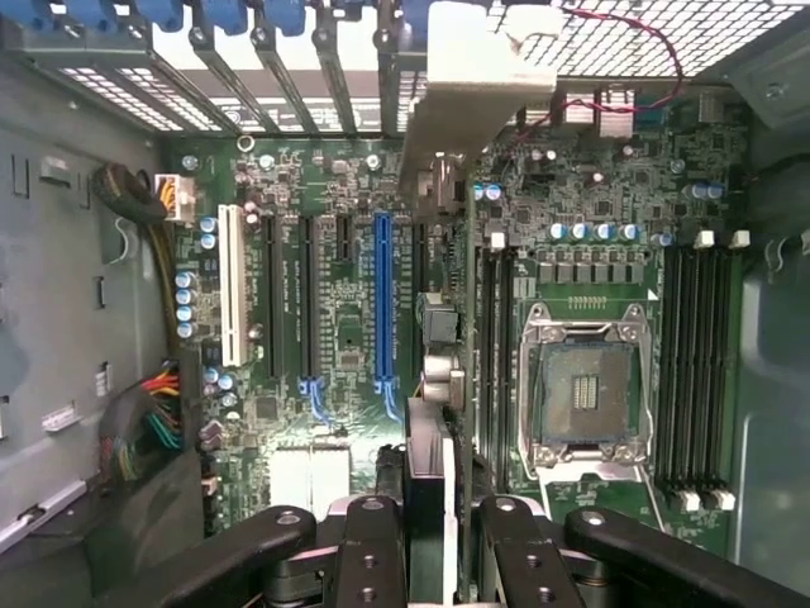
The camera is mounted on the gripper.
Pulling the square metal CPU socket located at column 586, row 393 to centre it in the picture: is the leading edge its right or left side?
left
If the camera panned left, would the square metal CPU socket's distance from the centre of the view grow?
yes
